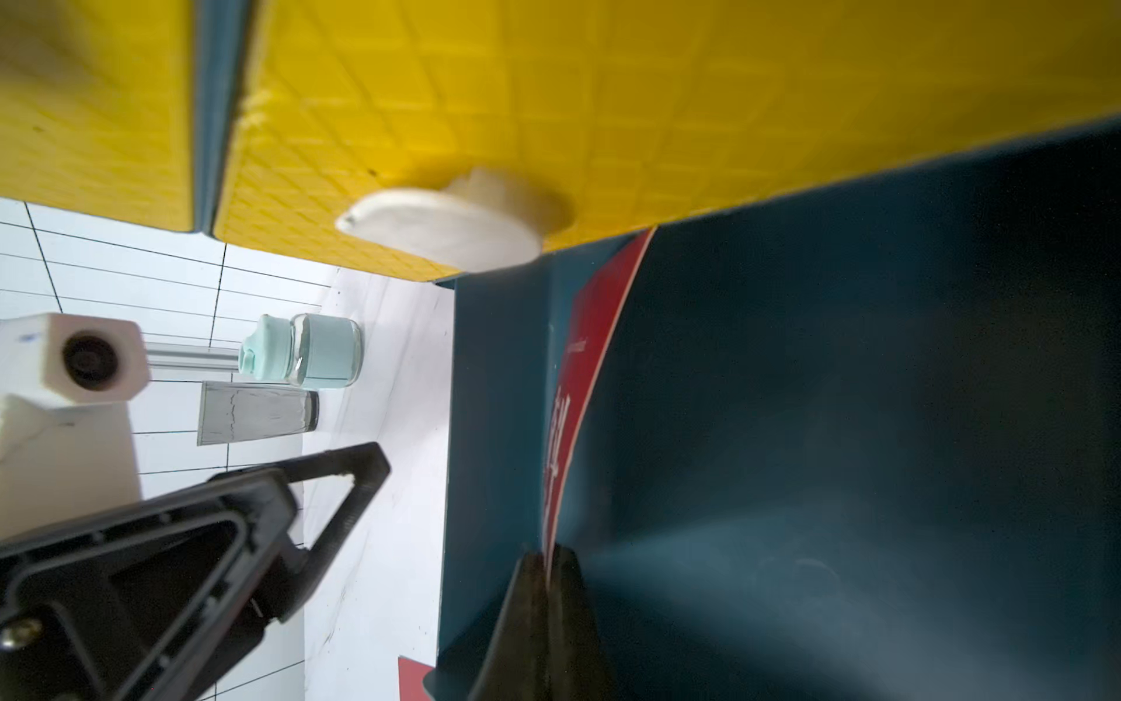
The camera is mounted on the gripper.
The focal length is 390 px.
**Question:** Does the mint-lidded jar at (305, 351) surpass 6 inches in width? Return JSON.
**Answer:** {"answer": false}

